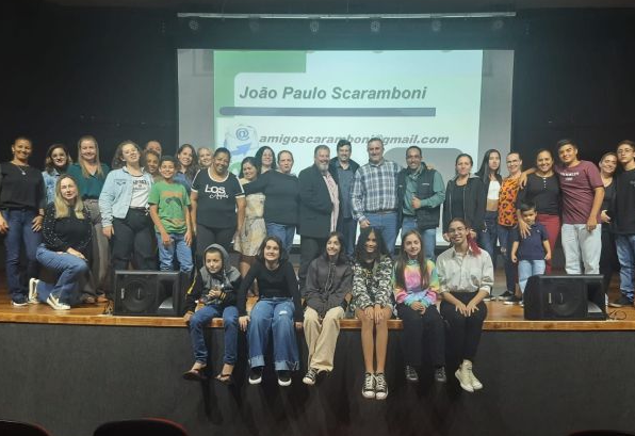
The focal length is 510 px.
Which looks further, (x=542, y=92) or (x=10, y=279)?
(x=542, y=92)

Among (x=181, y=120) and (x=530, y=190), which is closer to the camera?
(x=530, y=190)

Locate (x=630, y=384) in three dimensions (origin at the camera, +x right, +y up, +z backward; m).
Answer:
(2.05, -1.09, -3.32)

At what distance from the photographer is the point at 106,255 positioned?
446 centimetres

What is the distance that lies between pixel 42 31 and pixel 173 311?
16.0 ft

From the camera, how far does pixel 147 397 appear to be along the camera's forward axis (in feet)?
11.2

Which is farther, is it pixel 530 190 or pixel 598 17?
pixel 598 17

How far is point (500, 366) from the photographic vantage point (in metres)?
3.31

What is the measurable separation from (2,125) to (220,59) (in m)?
2.69

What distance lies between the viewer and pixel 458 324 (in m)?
3.21

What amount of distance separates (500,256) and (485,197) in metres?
2.48

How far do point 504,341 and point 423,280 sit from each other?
0.65 m

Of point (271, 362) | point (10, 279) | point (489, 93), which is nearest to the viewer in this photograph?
point (271, 362)

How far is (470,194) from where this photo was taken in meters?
4.35

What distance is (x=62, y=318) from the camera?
346cm

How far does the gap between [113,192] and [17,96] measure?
10.4 feet

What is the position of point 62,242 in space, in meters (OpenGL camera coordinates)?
(-1.98, -0.19, -4.01)

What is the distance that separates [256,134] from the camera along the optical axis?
6.13m

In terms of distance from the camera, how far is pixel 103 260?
175 inches

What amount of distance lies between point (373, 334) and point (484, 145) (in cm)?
365

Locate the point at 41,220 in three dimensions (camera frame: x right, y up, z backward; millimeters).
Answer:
(-2213, -18, -4144)

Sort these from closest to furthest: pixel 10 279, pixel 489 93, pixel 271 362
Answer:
pixel 271 362 → pixel 10 279 → pixel 489 93

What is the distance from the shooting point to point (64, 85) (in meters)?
6.51
